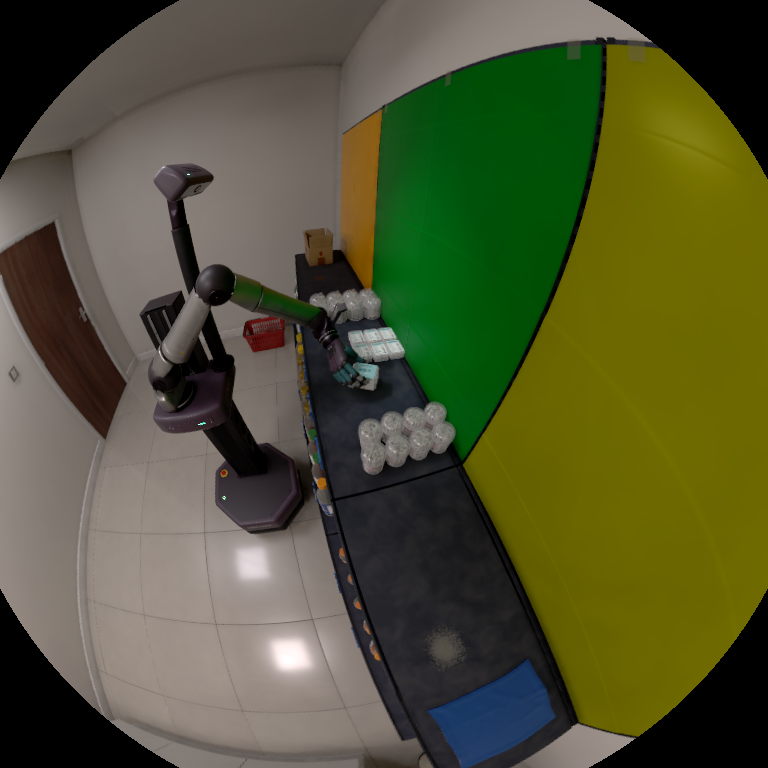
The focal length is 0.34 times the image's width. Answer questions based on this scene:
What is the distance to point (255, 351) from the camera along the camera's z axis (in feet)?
7.872

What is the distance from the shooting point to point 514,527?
461mm

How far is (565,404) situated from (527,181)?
0.345 m

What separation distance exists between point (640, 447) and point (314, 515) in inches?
62.37

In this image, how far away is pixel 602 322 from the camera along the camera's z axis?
239 millimetres

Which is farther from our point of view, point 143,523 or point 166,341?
point 143,523

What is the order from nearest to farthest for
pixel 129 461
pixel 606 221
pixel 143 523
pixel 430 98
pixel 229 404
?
pixel 606 221, pixel 430 98, pixel 229 404, pixel 143 523, pixel 129 461

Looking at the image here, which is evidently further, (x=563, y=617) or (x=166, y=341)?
(x=166, y=341)

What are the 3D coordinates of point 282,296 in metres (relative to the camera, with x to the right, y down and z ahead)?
(-0.268, -0.231, 0.631)

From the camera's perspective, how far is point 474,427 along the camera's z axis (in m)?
0.582

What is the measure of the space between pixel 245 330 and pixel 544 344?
2577 mm

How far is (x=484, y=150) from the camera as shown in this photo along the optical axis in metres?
0.319

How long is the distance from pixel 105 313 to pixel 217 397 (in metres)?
2.712

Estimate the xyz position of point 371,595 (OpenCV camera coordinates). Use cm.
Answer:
(-2.6, 43.9, 42.1)

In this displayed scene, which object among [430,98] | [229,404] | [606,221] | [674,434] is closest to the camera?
[674,434]

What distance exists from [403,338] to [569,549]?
805mm

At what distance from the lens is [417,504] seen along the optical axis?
577mm

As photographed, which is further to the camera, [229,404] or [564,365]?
[229,404]

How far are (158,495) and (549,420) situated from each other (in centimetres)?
225.2

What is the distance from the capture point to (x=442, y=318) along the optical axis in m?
0.636

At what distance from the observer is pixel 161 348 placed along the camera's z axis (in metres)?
0.521

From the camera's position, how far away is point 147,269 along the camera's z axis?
165.4cm

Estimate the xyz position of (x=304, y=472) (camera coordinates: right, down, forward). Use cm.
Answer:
(-52.3, 58.3, 160.6)
